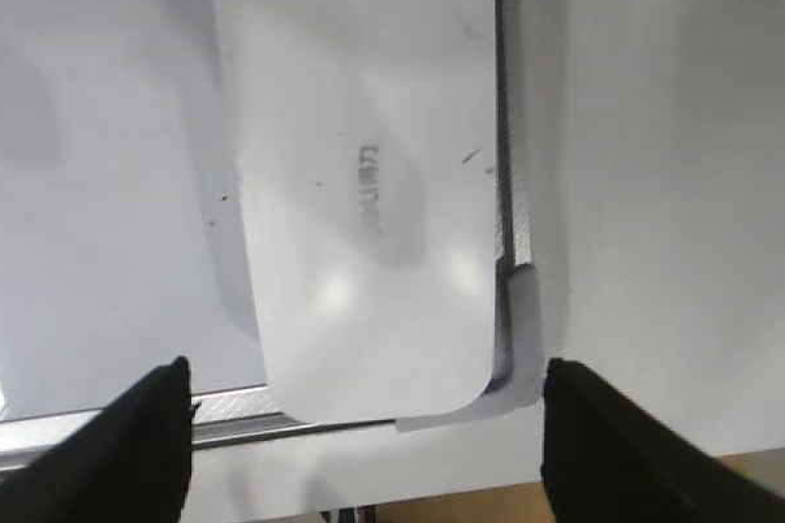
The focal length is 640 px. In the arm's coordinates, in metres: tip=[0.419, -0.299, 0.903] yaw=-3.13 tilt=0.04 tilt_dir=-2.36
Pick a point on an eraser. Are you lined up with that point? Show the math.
Eraser: at (369, 204)
Going straight down, the gripper lands at: (357, 309)
Error right in the image ~ 0.002 m
Error up in the image ~ 0.028 m
Image right, in the arm's axes = (cos(yaw), sin(yaw)) = (cos(-3.13), sin(-3.13)) = (-1.000, -0.012)
Image up, in the arm's axes = (-sin(yaw), cos(yaw)) = (0.012, -1.000)
Move = error right * image right + error up * image up = 0.002 * (-1.000, -0.012) + 0.028 * (0.012, -1.000) = (-0.002, -0.028) m
Target = tip + move = (0.419, -0.299) + (-0.002, -0.028) = (0.417, -0.327) m
Length of the move = sqrt((-0.002)**2 + (-0.028)**2) = 0.028 m
Lined up (within 0.02 m)? 0.028 >= 0.02, so no
